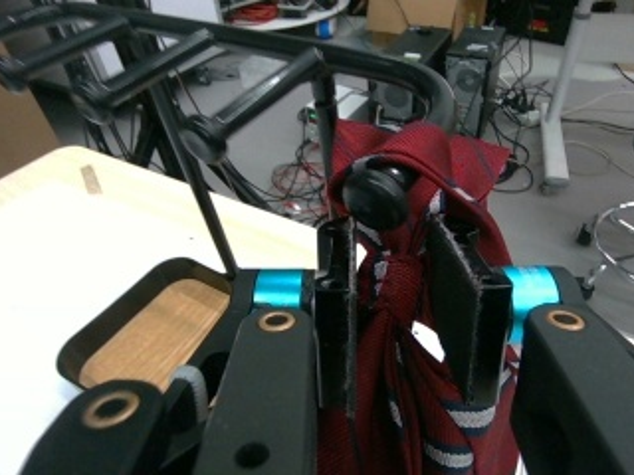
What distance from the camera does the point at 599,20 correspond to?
4.216ft

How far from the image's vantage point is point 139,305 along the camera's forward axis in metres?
0.292

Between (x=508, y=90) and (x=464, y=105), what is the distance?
45.5 cm

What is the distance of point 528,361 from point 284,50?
0.372 feet

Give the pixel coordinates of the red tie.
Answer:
[405,297]

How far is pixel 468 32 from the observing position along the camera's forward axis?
4.978 ft

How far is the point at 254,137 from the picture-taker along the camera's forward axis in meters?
1.813

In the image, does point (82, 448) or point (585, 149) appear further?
point (585, 149)

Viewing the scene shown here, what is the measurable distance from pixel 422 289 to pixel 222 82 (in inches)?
89.29

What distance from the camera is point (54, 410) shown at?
0.263 meters

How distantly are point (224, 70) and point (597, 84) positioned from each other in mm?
1809

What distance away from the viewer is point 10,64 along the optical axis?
5.56 inches

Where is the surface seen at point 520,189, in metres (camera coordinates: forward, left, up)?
(1.370, -0.670, 0.160)

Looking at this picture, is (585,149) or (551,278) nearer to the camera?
(551,278)

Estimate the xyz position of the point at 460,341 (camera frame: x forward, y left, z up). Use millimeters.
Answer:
(82, -28, -20)

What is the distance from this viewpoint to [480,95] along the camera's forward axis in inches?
56.18

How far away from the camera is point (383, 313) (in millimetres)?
101
